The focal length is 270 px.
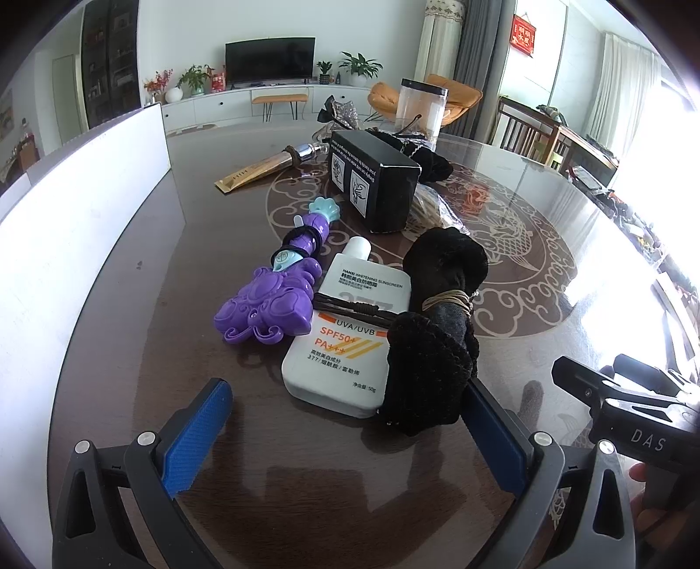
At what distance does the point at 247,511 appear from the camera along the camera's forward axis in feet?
0.263

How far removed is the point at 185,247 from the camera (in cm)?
17.4

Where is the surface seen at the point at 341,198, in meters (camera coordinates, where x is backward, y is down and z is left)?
(-0.231, -0.093, 0.002)

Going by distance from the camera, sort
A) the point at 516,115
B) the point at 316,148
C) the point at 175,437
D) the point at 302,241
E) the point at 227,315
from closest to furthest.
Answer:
the point at 175,437, the point at 227,315, the point at 302,241, the point at 316,148, the point at 516,115

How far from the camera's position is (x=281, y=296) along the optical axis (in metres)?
0.112

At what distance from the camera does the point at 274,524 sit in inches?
3.08

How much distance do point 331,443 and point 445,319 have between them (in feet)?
0.230

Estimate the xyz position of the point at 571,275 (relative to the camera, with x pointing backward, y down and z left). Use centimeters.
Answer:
(-20.8, -2.7, -23.8)

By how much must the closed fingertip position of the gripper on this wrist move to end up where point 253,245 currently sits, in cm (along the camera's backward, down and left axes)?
(-4.9, -7.4, 6.3)

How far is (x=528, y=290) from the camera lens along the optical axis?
183mm

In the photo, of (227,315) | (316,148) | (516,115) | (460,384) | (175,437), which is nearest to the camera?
(175,437)

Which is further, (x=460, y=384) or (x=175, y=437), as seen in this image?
(x=460, y=384)

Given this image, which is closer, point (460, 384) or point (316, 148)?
point (460, 384)

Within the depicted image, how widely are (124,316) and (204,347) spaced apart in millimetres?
69

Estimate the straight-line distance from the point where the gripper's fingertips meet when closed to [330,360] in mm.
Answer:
22

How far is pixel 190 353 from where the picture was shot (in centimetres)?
12.3

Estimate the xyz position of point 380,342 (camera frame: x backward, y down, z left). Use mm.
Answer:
(-119, 18, -17)

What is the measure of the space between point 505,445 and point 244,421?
10.3 centimetres

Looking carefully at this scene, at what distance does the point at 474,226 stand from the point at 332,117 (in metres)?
0.208

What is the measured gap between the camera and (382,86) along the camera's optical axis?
4.149 ft

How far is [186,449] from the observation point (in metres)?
0.066

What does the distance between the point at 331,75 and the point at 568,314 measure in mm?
2741

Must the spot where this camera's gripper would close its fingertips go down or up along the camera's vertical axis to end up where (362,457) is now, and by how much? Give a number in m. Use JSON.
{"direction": "down", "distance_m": 0.031}

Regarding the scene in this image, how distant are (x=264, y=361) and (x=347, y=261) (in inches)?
2.75

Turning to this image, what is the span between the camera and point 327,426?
0.109 m

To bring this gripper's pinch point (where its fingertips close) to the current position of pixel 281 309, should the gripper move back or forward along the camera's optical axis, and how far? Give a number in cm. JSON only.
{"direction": "back", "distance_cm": 2.3}

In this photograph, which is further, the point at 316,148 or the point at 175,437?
the point at 316,148
